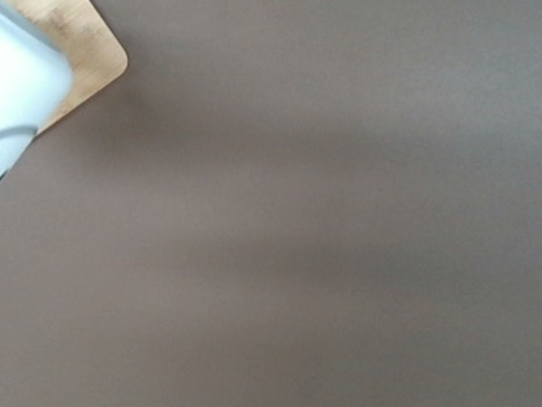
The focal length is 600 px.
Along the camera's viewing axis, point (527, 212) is 57.4 centimeters out.
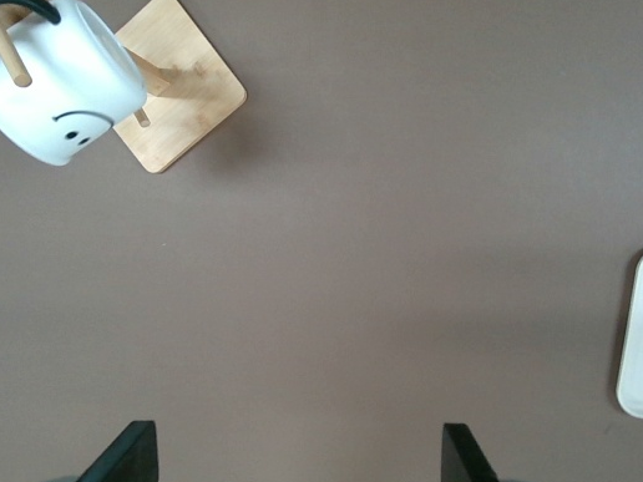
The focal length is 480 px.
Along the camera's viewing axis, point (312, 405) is 63.5 centimeters out.
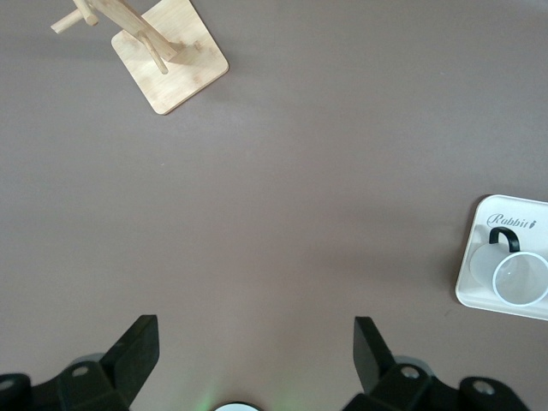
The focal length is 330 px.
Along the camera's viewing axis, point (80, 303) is 68.6 centimeters out.
